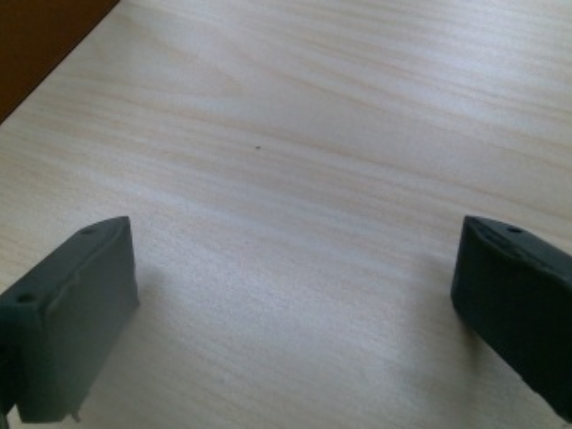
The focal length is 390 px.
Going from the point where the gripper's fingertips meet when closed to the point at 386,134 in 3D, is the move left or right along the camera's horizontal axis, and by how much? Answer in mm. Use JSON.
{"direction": "right", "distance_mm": 33}

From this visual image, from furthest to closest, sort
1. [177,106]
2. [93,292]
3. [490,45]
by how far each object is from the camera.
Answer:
[490,45] → [177,106] → [93,292]

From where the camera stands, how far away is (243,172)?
125 mm

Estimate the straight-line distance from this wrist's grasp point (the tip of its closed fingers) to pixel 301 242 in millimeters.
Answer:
4

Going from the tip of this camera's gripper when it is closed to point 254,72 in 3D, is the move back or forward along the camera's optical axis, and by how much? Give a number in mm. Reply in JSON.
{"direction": "forward", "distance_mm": 34}

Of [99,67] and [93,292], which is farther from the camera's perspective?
[99,67]

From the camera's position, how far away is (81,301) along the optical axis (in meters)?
0.064

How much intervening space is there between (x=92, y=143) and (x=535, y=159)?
148 millimetres

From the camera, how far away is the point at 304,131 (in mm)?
134

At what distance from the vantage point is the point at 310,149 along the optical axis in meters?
0.131

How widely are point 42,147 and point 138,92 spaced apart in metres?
0.039

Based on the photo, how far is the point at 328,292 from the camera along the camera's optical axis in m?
0.108

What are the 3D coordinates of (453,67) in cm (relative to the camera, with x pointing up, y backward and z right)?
(5.6, -15.2, 6.4)

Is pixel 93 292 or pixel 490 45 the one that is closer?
pixel 93 292

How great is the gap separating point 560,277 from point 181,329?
82 mm

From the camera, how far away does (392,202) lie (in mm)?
122

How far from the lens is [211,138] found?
0.429 feet

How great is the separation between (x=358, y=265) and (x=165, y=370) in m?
0.059

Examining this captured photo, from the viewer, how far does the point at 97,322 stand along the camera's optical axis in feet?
0.230

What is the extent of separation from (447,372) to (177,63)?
136 mm

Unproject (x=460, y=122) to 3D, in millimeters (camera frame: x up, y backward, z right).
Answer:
(32, -139, 60)

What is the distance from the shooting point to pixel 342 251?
0.114m

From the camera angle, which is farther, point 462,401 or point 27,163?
point 27,163

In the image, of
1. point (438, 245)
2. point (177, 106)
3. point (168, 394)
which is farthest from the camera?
point (177, 106)

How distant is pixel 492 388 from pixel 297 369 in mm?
47

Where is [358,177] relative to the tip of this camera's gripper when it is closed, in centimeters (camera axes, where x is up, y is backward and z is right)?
(1.8, -1.3, 2.2)

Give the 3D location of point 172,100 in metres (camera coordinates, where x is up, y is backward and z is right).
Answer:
(0.041, -0.138, -0.041)
